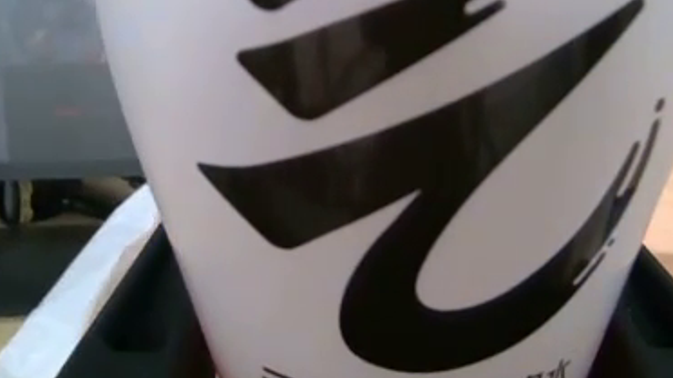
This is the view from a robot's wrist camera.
1. From where this photo was taken, how far away is the spot at pixel <56, 342>? Tell me briefly.
Depth: 10 inches.
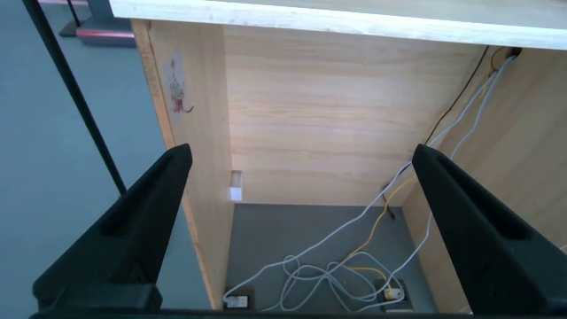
2. From where this photo was taken, how far away is the spot at pixel <222, 230>? Tell me briefly.
Depth: 34 inches.
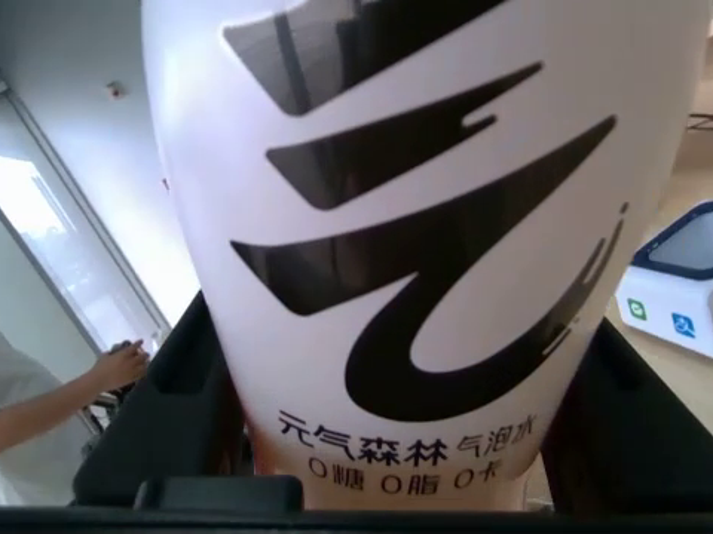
3. From where this photo was taken, how far away is the spot at pixel <158, 438>? Tell me briefly.
Depth: 3 inches.
